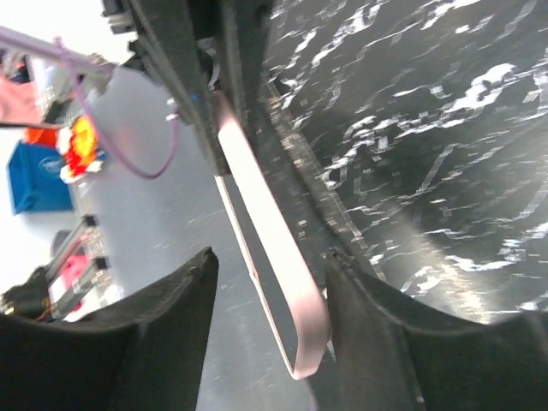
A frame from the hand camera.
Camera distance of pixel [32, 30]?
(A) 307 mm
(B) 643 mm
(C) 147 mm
(B)
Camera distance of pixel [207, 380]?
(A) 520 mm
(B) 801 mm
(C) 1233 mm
(A)
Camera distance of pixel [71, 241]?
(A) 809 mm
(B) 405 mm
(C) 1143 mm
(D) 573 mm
(A)
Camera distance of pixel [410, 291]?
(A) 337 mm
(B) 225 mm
(A)
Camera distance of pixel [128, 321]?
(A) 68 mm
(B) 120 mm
(A)
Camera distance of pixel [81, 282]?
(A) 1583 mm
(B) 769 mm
(B)
